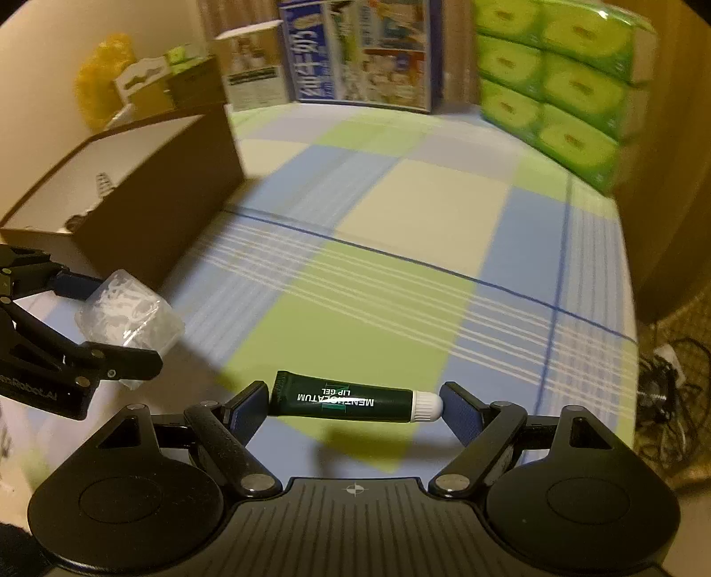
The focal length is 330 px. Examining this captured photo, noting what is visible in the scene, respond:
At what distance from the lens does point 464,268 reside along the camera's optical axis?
287mm

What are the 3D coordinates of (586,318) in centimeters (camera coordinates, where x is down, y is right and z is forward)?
(1.0, 20.4, 24.2)

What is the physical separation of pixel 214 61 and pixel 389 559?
1642mm

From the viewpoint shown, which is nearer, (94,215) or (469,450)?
(469,450)

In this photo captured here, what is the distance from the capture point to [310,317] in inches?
10.63

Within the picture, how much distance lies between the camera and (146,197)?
257 millimetres

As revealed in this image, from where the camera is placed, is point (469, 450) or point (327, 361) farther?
point (327, 361)

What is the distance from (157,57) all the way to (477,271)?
1.81 meters

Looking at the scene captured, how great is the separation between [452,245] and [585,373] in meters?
0.17

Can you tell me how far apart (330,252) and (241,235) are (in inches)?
4.33

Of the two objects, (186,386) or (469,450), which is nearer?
(469,450)

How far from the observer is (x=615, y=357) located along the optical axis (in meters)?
0.22

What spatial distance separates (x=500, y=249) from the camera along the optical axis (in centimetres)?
29.8

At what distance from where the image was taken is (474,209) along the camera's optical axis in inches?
13.21

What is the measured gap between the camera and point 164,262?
0.30 m

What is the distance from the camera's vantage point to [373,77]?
48.4cm

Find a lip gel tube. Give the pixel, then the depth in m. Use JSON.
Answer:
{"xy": [342, 401], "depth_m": 0.135}

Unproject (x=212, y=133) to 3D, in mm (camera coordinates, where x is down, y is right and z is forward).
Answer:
(-202, -166, 320)
